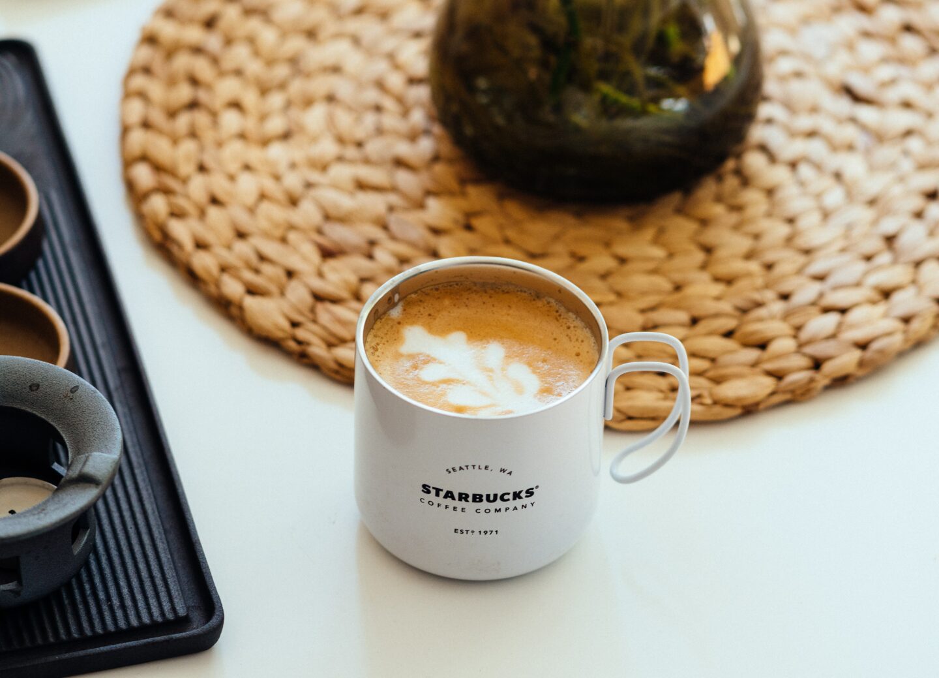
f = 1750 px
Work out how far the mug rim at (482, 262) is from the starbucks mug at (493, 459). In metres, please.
About 0.082 metres
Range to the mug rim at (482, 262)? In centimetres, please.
About 61.0 centimetres
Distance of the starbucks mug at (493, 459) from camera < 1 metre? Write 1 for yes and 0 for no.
1
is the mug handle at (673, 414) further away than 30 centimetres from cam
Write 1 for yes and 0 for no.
1
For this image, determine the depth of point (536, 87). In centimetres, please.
About 72.1 centimetres
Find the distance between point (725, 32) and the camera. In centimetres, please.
About 73.1 centimetres
